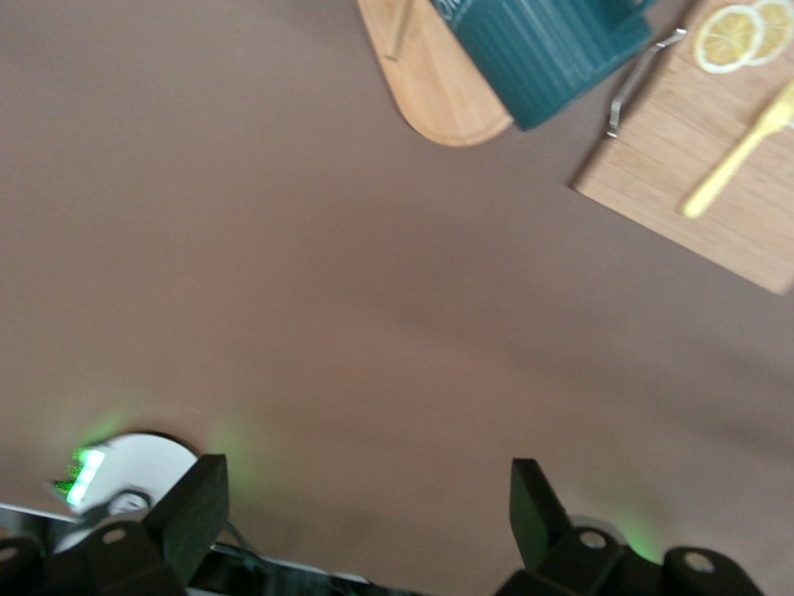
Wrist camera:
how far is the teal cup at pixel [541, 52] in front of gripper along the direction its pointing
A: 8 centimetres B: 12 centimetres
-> A
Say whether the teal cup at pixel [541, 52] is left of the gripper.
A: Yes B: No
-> B
